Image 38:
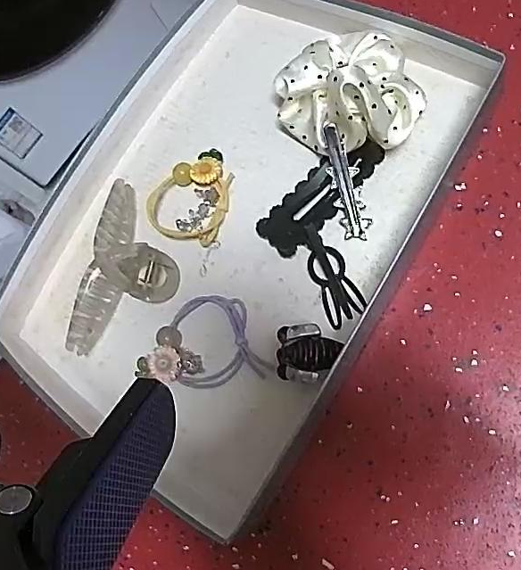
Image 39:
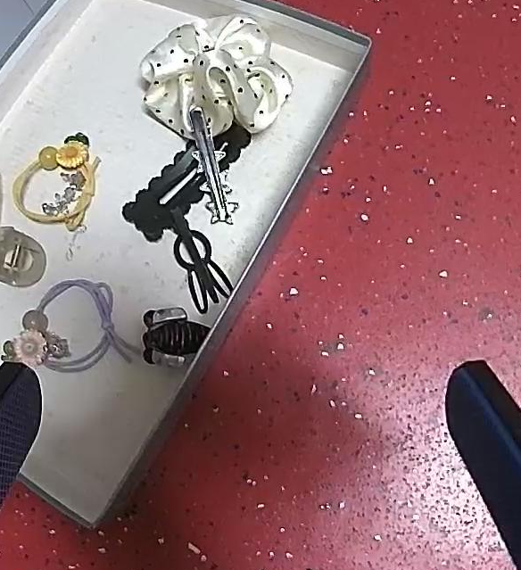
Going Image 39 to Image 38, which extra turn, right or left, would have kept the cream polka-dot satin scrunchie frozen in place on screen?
Right.
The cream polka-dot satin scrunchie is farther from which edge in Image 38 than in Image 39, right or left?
Left.
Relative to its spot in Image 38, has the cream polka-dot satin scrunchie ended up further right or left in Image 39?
Left.
